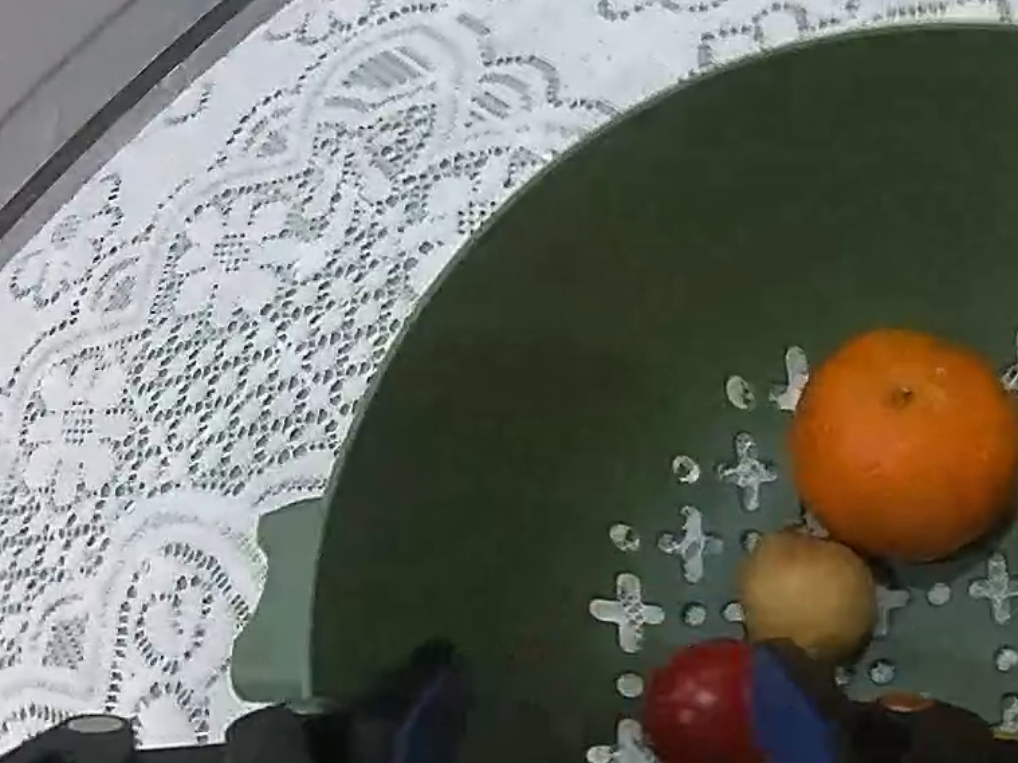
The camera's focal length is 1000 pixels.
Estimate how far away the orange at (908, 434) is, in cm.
19.6
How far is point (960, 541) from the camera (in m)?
0.187
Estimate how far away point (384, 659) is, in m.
0.155
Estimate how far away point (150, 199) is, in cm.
33.4
